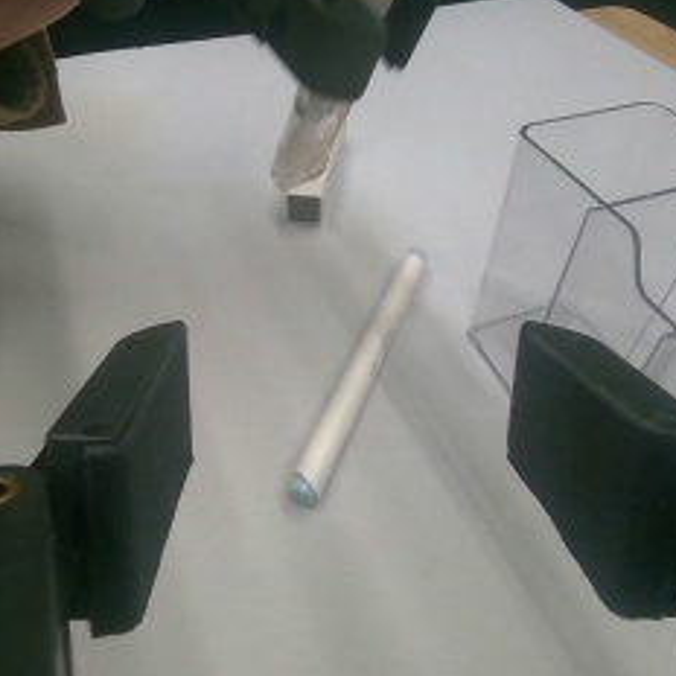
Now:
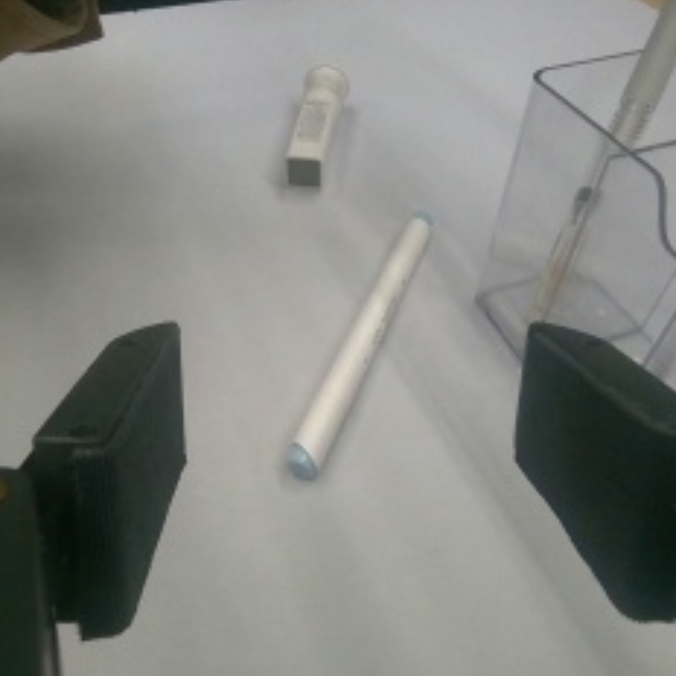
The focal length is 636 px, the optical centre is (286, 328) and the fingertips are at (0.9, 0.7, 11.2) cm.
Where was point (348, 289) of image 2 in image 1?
[346, 322]
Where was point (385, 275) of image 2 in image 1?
[381, 309]
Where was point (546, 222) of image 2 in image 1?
[533, 264]
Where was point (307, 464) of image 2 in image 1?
[308, 493]
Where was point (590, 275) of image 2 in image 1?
[575, 311]
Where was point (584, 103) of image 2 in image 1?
[566, 158]
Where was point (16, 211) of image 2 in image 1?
[25, 238]
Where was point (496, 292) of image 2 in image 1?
[487, 326]
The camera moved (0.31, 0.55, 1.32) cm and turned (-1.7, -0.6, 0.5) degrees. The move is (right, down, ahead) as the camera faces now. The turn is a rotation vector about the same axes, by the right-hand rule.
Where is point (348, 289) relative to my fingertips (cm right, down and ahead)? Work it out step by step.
Match in image 1: (346, 322)
Lens distortion: small, but the parallax is too slight for a reliable depth
Depth by eye ≈ 28.2 cm
Right of the camera = (x − centre x) × depth / focal length = (348 − 286) × 28.2 / 636 = 2.7 cm
Down from the camera = (y − centre y) × depth / focal length = (289 − 328) × 28.2 / 636 = -1.7 cm
Offset = (right, down, depth) − fingertips = (2.7, -1.7, 28.2) − (0.9, 0.7, 11.2) = (1.8, -2.4, 17.0) cm
Between the fingers? no
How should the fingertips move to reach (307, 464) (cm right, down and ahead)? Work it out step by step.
Match in image 1: (308, 493)
Lens distortion: small
Without the rotation = (308, 493) rotated by (1.7, 0.6, -0.5) degrees = (316, 473)
Disparity in x = 316 − 307 = 9 px, too small to triangulate
Depth by eye ≈ 21.3 cm
Right of the camera = (x − centre x) × depth / focal length = (307 − 286) × 21.3 / 636 = 0.7 cm
Down from the camera = (y − centre y) × depth / focal length = (464 − 328) × 21.3 / 636 = 4.6 cm
Offset = (right, down, depth) − fingertips = (0.7, 4.6, 21.3) − (0.9, 0.7, 11.2) = (-0.2, 3.9, 10.1) cm
Between the fingers? no
